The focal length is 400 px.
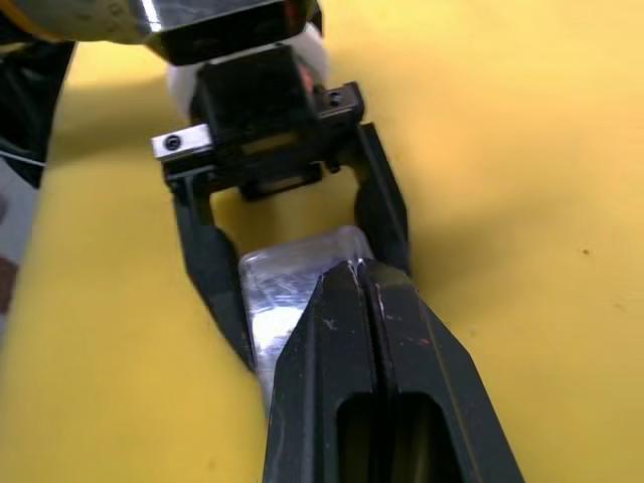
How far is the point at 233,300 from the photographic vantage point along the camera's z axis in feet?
0.458

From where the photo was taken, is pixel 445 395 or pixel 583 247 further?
pixel 583 247

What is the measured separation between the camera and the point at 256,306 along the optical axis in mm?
114

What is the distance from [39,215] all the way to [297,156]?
147 mm

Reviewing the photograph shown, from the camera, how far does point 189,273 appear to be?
0.473 ft

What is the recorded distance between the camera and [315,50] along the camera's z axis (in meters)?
0.185

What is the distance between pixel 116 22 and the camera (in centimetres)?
18.7

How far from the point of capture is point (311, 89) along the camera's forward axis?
0.151 m

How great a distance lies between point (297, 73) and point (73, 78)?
21.7 cm

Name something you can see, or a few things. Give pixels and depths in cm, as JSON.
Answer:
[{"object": "cover", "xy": [287, 287], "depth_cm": 11.3}]

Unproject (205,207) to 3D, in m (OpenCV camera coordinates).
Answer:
(-0.046, -0.012, 0.156)

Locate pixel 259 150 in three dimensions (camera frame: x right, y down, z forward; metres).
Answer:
(-0.024, -0.033, 0.147)

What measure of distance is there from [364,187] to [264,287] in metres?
0.062

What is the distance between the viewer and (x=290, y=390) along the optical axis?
6.0 centimetres

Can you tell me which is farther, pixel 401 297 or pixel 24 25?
pixel 24 25

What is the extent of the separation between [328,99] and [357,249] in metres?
0.067

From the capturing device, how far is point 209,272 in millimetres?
143
